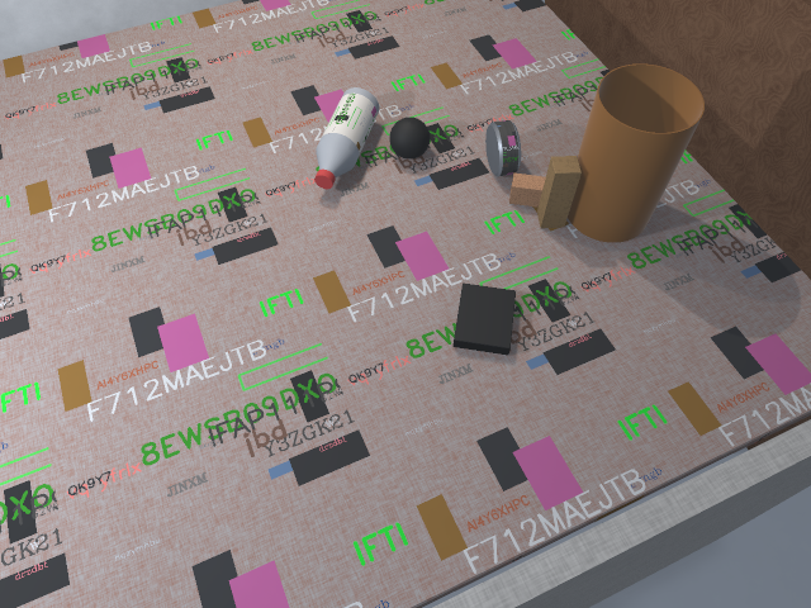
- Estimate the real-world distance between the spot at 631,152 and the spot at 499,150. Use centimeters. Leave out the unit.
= 22.2
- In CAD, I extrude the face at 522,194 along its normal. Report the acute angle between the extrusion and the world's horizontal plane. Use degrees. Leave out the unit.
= 1
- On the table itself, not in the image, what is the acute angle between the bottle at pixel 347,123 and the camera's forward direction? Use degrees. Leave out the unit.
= 16
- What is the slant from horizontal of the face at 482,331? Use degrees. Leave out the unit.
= 0
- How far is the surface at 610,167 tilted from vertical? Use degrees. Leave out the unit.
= 0
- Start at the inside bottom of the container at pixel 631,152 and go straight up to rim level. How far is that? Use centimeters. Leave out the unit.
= 21.3
